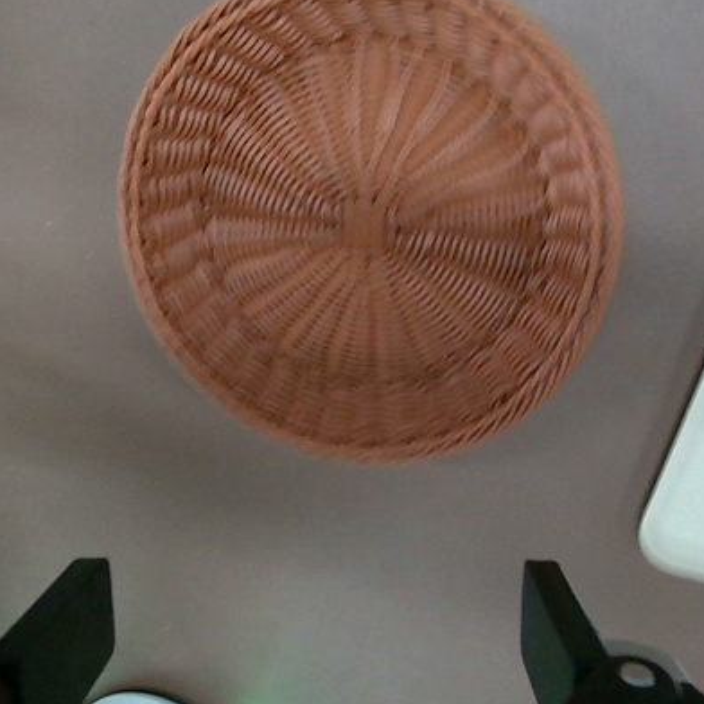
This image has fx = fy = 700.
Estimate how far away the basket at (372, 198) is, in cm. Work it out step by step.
Real size ≈ 28.7 cm
Edge pixels: (121, 208), (620, 208)
Size in the image = 620 - 121 = 499 px
Depth = focal length · real size / size in the image = 700 · 28.7 / 499 = 40.3 cm
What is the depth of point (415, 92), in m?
0.407
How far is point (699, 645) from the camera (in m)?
0.523
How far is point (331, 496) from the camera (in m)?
0.532
